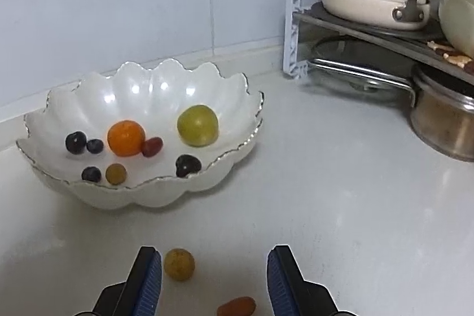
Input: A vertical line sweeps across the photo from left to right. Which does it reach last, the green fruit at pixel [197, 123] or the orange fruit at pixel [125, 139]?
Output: the green fruit
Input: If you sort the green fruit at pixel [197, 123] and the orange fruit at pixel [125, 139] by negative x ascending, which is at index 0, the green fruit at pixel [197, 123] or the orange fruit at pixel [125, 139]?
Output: the green fruit
